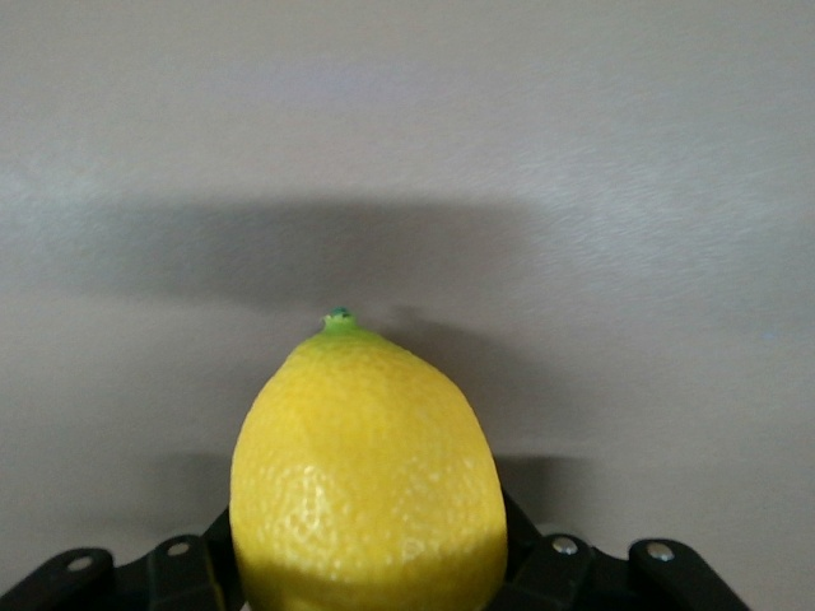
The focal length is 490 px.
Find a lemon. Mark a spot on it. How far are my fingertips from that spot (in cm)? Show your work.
Where the fingertips would meet: at (378, 486), depth ~ 16.4 cm
Lemon: at (366, 503), depth ~ 10.6 cm
Forward = object depth - fingertip depth = 10.6 - 16.4 = -5.8 cm
Right of the fingertips ~ 0.1 cm
Down from the fingertips ~ -1.8 cm
Distance = sqrt(forward**2 + right**2 + down**2) = sqrt((-5.8)**2 + 0.1**2 + (-1.8)**2) = 6.1 cm
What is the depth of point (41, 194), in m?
0.150
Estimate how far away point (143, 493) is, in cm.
16.4
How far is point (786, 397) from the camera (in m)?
0.145
